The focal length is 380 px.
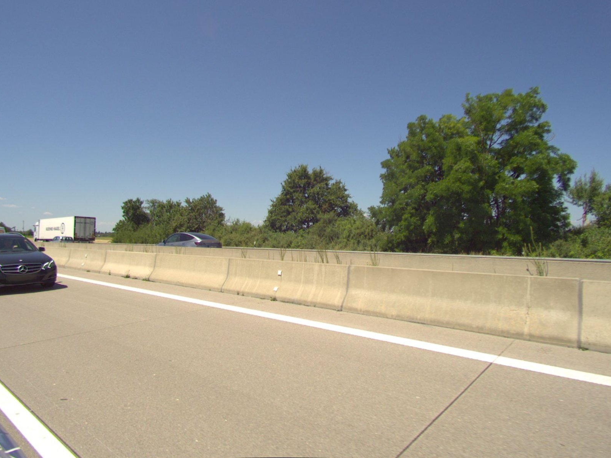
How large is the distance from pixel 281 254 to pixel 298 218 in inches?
1271

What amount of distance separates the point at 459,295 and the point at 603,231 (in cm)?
2724

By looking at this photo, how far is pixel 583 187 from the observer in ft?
108

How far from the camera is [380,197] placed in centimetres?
3357

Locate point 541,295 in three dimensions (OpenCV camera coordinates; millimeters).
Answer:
(3193, 887, 5379)

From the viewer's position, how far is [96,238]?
46802 millimetres

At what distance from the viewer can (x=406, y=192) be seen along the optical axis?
117 feet

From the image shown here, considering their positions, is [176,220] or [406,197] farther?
[176,220]

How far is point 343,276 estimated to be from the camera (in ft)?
24.0

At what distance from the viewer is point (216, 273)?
31.7 feet

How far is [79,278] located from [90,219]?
39092mm

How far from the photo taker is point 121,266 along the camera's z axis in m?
12.9

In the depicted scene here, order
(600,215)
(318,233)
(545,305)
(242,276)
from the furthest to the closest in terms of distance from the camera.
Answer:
(318,233)
(600,215)
(242,276)
(545,305)

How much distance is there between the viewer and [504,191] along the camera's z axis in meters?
26.8

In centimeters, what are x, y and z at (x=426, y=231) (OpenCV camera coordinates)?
(1014, 18, 3269)

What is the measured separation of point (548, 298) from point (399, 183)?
32.2 metres

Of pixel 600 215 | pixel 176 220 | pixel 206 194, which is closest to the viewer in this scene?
pixel 600 215

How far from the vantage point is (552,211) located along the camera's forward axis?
31.0m

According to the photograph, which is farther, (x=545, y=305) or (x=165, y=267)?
(x=165, y=267)

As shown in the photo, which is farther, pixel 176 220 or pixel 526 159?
pixel 176 220

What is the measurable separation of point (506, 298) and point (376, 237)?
3058cm

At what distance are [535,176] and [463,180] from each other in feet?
14.8

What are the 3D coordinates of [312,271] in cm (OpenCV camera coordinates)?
(14, 85, 777)
